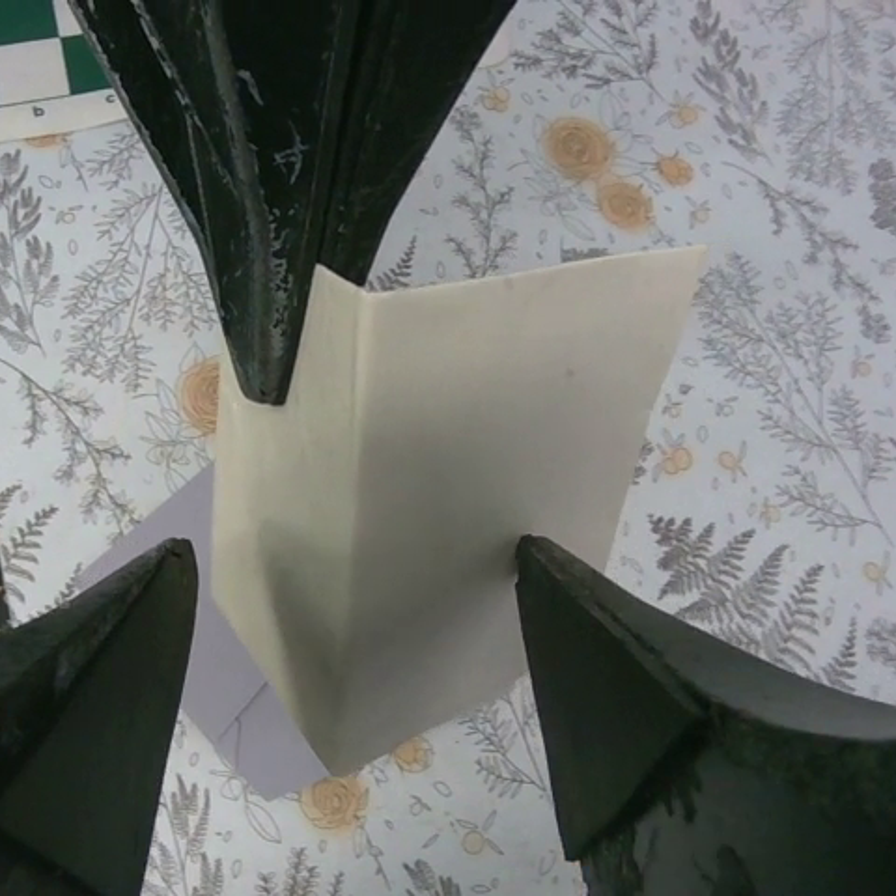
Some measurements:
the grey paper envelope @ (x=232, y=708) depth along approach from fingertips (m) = 0.059
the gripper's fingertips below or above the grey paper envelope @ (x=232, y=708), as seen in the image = above
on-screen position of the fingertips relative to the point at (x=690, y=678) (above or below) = above
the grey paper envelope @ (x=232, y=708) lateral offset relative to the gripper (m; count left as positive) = 0.054
